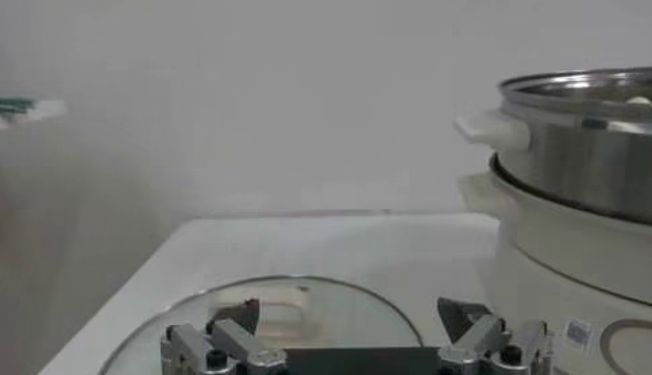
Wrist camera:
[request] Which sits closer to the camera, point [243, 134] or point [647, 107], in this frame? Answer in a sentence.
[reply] Between point [647, 107] and point [243, 134], the nearer to the camera turns out to be point [647, 107].
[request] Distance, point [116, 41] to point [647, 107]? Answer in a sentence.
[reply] The vector from point [116, 41] to point [647, 107] has a length of 667 mm.
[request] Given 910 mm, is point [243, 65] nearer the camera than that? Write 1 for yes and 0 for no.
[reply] 1
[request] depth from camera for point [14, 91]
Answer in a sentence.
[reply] From the viewpoint of this photo, point [14, 91] is 705 mm away.
